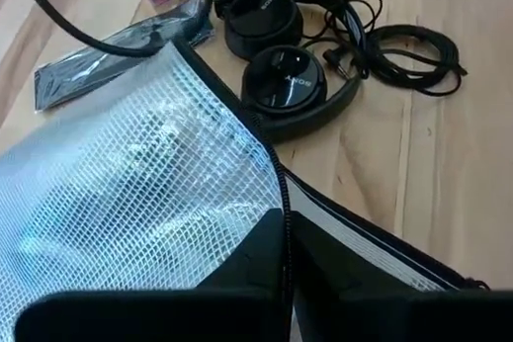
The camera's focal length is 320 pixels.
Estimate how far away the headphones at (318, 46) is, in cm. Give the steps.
Real size ~ 10.6 cm
Endpoints: (245, 68), (364, 33)
Size in pixels = sqrt((364 - 245)**2 + (68 - 33)**2) = 124 px
Distance = focal length * real size / size in pixels = 320 * 10.6 / 124 = 27.4 cm
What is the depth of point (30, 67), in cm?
34.2
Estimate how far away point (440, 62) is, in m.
0.264
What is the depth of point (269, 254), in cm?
7.1
